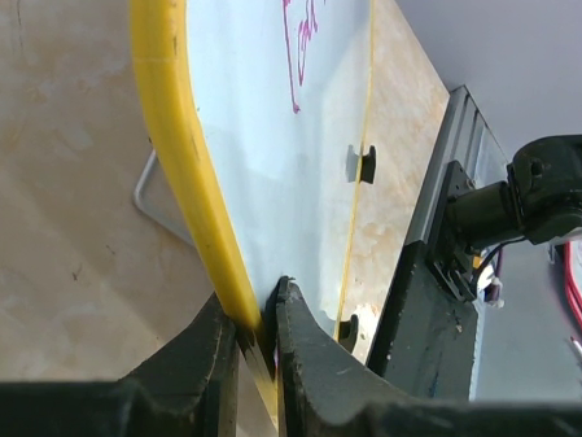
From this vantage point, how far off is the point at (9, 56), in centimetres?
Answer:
22.9 cm
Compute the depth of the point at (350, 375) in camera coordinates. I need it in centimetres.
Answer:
8.2 cm
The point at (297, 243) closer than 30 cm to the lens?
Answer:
yes
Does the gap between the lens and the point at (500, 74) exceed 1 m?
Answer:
no
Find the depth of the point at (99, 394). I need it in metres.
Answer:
0.034 m
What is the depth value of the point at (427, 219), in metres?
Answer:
0.527 m
